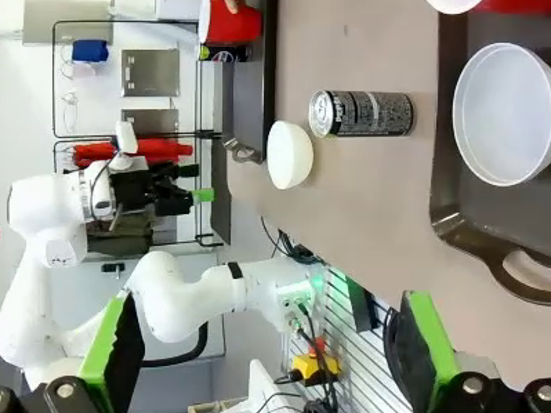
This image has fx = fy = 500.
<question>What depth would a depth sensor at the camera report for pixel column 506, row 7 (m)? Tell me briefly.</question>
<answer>The depth of pixel column 506, row 7 is 0.3 metres.</answer>
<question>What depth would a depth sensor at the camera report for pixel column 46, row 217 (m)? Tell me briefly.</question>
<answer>The depth of pixel column 46, row 217 is 0.7 metres.</answer>
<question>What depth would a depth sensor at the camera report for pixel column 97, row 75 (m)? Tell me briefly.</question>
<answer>The depth of pixel column 97, row 75 is 4.1 metres.</answer>
